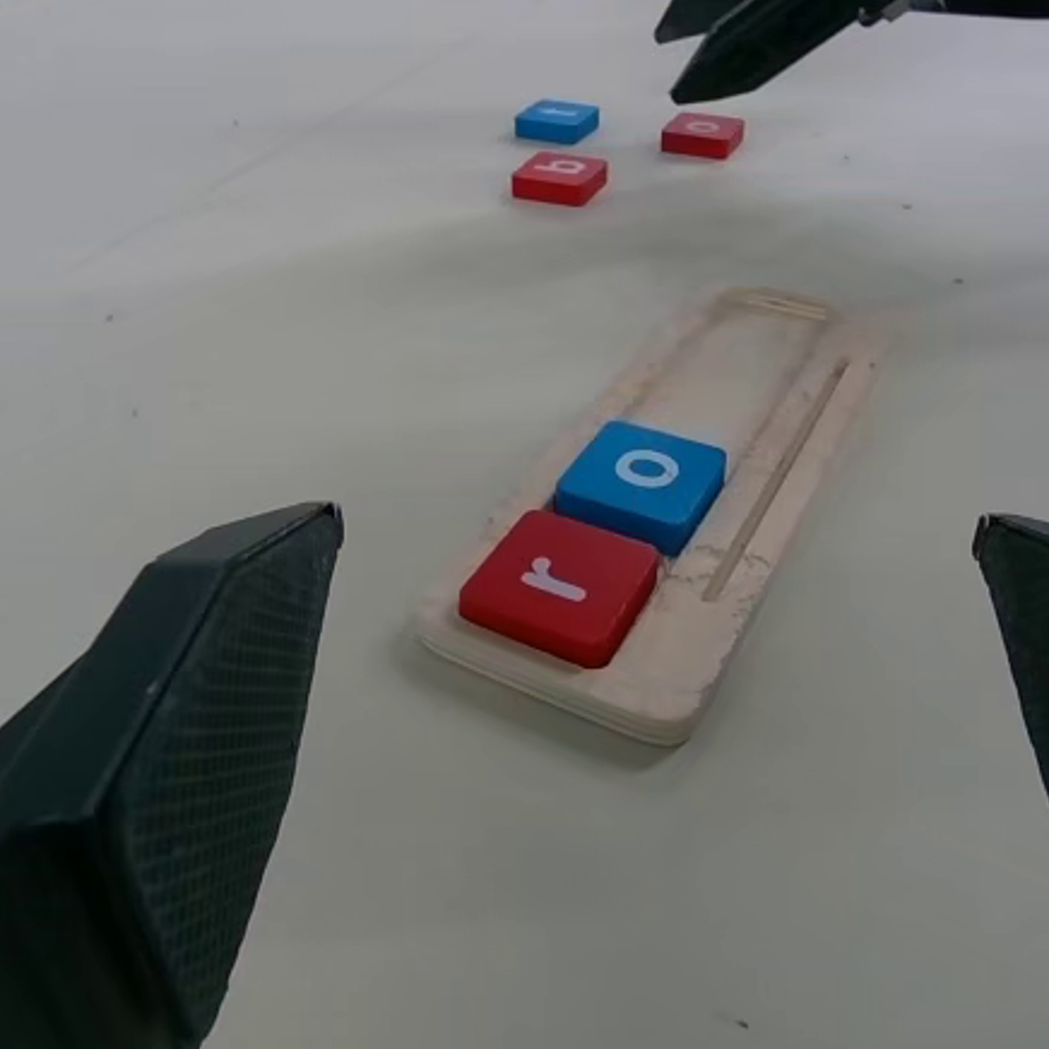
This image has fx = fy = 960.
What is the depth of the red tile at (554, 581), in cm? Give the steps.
Physical size ≈ 3.4 cm
Endpoints: (490, 556), (636, 613)
Apparent size = √((636 − 490)² + (613 − 556)²) = 157 px
Distance from the camera = focal length × physical size ÷ apparent size = 960 × 3.4 ÷ 157 = 20.8 cm
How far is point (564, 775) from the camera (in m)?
0.179
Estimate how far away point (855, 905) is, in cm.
15.8
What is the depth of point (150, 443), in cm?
26.4
